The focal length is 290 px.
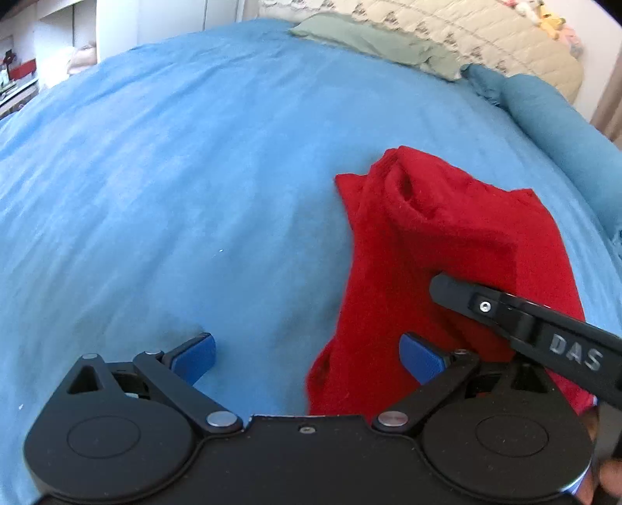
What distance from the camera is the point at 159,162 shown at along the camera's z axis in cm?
22.7

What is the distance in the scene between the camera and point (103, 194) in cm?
19.0

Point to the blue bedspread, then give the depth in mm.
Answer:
[175, 175], 219 mm

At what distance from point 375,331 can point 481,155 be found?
432 mm

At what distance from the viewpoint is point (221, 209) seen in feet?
0.671

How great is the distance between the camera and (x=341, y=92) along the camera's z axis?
437 mm

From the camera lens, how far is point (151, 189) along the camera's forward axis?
0.204 meters

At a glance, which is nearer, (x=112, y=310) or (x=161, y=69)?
(x=112, y=310)

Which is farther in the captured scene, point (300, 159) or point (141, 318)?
point (300, 159)

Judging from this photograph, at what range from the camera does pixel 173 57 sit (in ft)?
1.454

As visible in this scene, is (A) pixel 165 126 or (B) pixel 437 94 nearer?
(A) pixel 165 126

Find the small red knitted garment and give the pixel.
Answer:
(439, 248)

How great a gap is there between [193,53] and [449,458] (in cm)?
73.8

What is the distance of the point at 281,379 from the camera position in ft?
0.461

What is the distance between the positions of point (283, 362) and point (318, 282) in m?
0.057

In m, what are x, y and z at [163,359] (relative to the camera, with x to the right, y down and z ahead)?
(-0.052, 0.033, 0.092)

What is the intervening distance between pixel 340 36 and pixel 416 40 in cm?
31.7

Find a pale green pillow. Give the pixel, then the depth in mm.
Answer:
(373, 42), 831 mm

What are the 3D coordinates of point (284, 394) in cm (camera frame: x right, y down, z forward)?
(-1.1, 6.3, 13.7)

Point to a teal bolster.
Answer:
[563,128]

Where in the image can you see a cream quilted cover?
[485, 30]

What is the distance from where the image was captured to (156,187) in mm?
206
